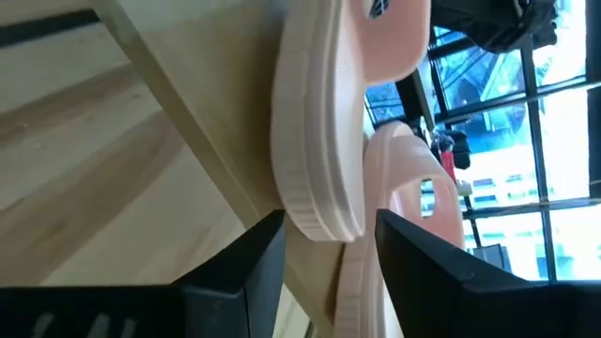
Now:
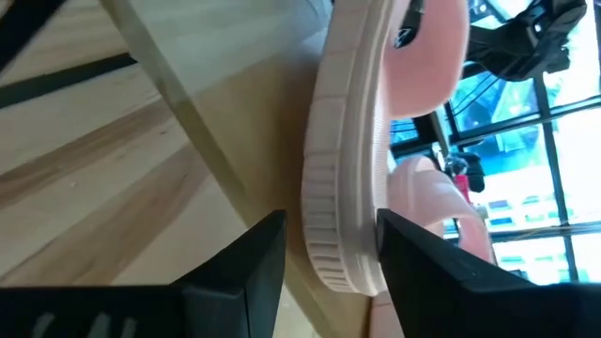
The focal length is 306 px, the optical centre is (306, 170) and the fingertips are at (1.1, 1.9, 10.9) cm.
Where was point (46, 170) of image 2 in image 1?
[9, 129]
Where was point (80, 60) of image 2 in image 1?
[39, 13]
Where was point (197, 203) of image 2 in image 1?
[174, 169]
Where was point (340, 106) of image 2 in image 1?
[303, 58]
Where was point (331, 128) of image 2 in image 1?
[296, 80]
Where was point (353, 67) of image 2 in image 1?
[315, 19]
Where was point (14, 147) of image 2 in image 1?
out of view
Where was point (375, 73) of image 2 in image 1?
[336, 24]
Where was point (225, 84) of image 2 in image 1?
[185, 33]
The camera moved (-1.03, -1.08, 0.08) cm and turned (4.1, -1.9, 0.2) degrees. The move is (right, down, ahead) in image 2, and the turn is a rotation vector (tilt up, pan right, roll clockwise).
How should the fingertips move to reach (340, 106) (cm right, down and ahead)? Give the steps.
Match in image 1: (303, 58)
Lens distortion: small
Without the rotation = (303, 58) rotated by (-4.1, 1.9, -0.2) degrees = (313, 82)
Parallax in x = 313 - 340 = -27 px
Pixels from centre = 313 - 306 = 7 px
Depth = (focal length · move right - pixels from centre · move ahead) / parallax = (306 · (-1.03) - 7 · 0.08) / (-27) = (-315.18 - 0.56) / (-27) = -315.74 / (-27) = 11.7 cm
Right of the camera = (x - centre x) · depth / focal length = (340 - 306) · 11.7 / 306 = 1.3 cm
Down from the camera = (y - centre y) · depth / focal length = (106 - 170) · 11.7 / 306 = -2.4 cm
Offset = (right, down, depth) - fingertips = (1.3, -2.4, 11.7) - (1.1, 1.9, 10.9) = (0.2, -4.3, 0.8) cm
Between the fingers? no
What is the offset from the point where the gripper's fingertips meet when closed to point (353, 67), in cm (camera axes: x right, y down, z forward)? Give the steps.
Match in image 1: (315, 19)
Lens distortion: small
Without the rotation = (315, 19) rotated by (-4.1, 1.9, -0.2) degrees = (324, 45)
Parallax in x = 324 - 353 = -29 px
Pixels from centre = 324 - 306 = 18 px
Depth = (focal length · move right - pixels from centre · move ahead) / parallax = (306 · (-1.03) - 18 · 0.08) / (-29) = (-315.18 - 1.44) / (-29) = -316.62 / (-29) = 10.9 cm
Right of the camera = (x - centre x) · depth / focal length = (353 - 306) · 10.9 / 306 = 1.7 cm
Down from the camera = (y - centre y) · depth / focal length = (67 - 170) · 10.9 / 306 = -3.7 cm
Offset = (right, down, depth) - fingertips = (1.7, -3.7, 10.9) - (1.1, 1.9, 10.9) = (0.6, -5.6, 0.0) cm
Between the fingers? no
